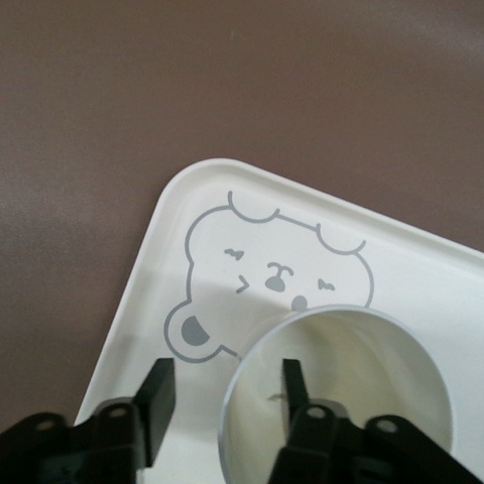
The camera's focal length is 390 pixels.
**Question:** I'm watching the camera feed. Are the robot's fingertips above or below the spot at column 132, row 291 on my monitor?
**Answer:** below

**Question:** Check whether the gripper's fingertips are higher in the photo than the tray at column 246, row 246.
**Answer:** no

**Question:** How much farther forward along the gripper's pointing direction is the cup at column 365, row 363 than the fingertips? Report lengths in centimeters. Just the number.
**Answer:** 1.9

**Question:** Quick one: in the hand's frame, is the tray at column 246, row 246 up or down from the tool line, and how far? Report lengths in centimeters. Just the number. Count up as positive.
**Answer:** +5.8

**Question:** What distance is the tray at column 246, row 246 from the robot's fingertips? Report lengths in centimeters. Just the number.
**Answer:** 7.4

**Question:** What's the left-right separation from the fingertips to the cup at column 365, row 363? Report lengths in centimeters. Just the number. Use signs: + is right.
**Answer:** +6.4

